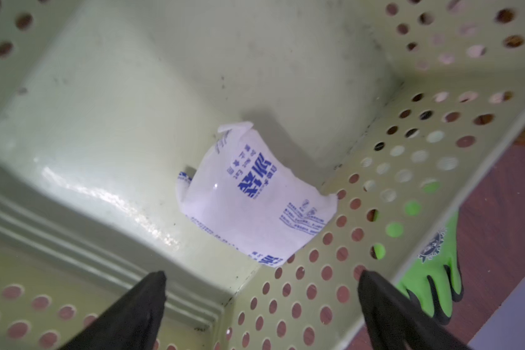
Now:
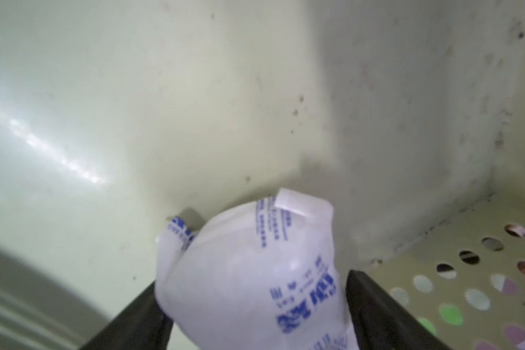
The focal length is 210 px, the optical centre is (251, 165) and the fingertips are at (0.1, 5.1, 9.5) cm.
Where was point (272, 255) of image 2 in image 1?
[222, 154]
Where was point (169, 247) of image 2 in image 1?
[180, 186]
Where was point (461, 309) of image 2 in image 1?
[388, 161]
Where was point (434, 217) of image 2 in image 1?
[365, 117]
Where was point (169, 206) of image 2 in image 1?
[176, 170]
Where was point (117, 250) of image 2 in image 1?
[158, 206]
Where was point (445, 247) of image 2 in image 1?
[378, 133]
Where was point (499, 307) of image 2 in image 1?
[409, 147]
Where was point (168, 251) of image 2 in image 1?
[180, 188]
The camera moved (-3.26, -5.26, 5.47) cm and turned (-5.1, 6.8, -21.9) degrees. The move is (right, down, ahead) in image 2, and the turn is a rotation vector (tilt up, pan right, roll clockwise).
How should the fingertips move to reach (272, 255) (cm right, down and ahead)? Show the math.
Same point in image 1: (222, 154)
Lens distortion: small
Corrected for the turn = (222, 154) rotated by (5.1, -6.8, 21.9) degrees = (206, 120)
Shift in y = 120 − 255 = -135 px
Pixels from centre = 120 − 165 = -45 px
Depth = (focal length × move down − pixels from centre × move ahead) ÷ shift = (210 × (-5.26) − (-45) × 5.47) ÷ (-135) = (-1104.6 − (-246.15)) ÷ (-135) = -858.45 ÷ (-135) = 6.4 cm
Right of the camera ≈ 0.6 cm
Down from the camera ≈ 2.5 cm
From the fingertips = (right, down, depth) − fingertips = (0.6, 2.5, 6.4) − (0.1, 5.1, 9.5) = (0.5, -2.6, -3.1) cm
Between the fingers? no
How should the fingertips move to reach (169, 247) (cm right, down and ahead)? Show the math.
Same point in image 1: (180, 186)
Lens distortion: small
Corrected for the turn = (180, 186) rotated by (5.1, -6.8, 21.9) degrees = (152, 134)
Shift in y = 134 − 247 = -113 px
Pixels from centre = 134 − 165 = -31 px
Depth = (focal length × move down − pixels from centre × move ahead) ÷ shift = (210 × (-5.26) − (-31) × 5.47) ÷ (-113) = (-1104.6 − (-169.57)) ÷ (-113) = -935.03 ÷ (-113) = 8.3 cm
Right of the camera ≈ -3.2 cm
Down from the camera ≈ 3.0 cm
From the fingertips = (right, down, depth) − fingertips = (-3.2, 3.0, 8.3) − (0.1, 5.1, 9.5) = (-3.3, -2.1, -1.2) cm
Between the fingers? no
